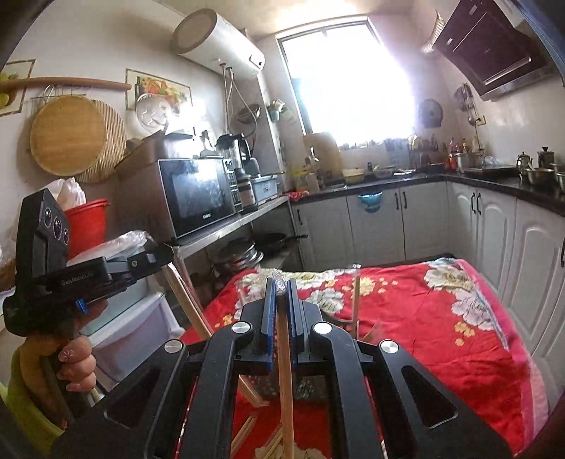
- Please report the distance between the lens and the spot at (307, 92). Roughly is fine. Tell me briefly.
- Measured from the camera, the spot at (307, 92) is 2.0 metres away.
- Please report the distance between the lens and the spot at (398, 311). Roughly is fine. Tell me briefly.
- Measured from the camera, the spot at (398, 311) is 0.4 metres away.
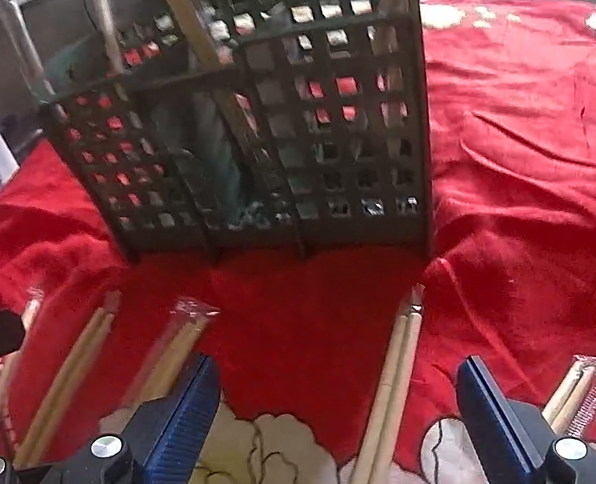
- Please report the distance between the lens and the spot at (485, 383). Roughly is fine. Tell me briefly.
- Measured from the camera, the spot at (485, 383) is 0.1 metres away.
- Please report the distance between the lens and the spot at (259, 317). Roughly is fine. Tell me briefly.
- Measured from the camera, the spot at (259, 317) is 0.2 metres away.
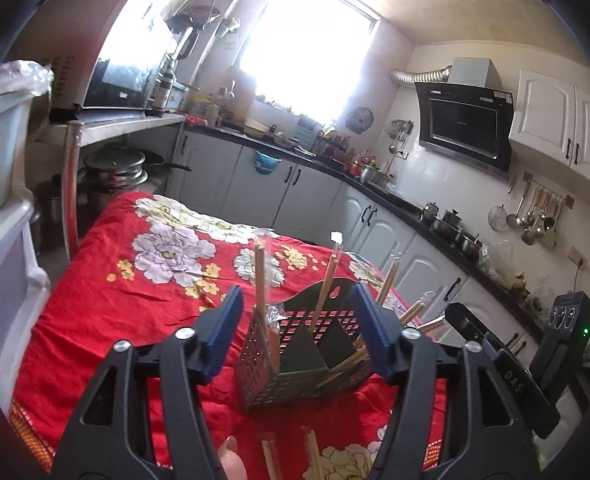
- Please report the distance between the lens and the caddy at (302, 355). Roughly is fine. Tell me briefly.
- Measured from the camera, the caddy at (302, 355) is 0.2 metres away.
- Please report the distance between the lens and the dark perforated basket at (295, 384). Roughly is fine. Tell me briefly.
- Measured from the camera, the dark perforated basket at (295, 384) is 0.2 metres away.
